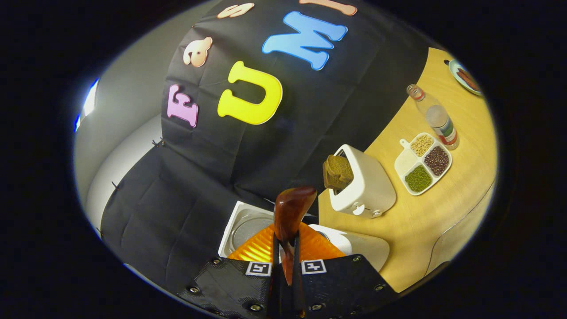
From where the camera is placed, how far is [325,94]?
500 millimetres

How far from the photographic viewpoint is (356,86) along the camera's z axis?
1.438ft

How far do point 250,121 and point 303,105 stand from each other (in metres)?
0.257

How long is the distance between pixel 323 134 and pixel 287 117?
18.2 centimetres

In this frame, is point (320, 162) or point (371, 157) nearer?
point (371, 157)

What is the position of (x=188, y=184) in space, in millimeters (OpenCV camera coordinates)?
(-693, 186, 849)

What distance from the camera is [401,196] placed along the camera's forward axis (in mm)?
294

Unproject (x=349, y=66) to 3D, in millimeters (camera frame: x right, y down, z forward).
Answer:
(254, -424, 390)

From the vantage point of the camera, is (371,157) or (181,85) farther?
(181,85)

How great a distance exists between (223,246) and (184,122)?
0.818m

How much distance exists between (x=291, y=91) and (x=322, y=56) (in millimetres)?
224

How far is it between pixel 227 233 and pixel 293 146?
517 mm

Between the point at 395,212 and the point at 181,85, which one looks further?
the point at 181,85

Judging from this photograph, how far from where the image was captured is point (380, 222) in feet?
1.053

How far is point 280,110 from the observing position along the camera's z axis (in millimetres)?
589

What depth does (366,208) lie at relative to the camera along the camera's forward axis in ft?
0.988

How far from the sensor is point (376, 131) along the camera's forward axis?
1.773 ft

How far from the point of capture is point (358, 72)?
1.303 feet

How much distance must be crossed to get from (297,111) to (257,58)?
0.340m

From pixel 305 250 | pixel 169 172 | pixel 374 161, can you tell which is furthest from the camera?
pixel 169 172

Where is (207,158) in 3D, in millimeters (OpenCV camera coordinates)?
(-502, -25, 832)

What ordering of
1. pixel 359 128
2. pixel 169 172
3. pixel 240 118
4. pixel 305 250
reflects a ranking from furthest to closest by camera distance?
pixel 169 172 > pixel 240 118 > pixel 359 128 > pixel 305 250

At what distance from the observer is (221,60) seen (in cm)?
46.6
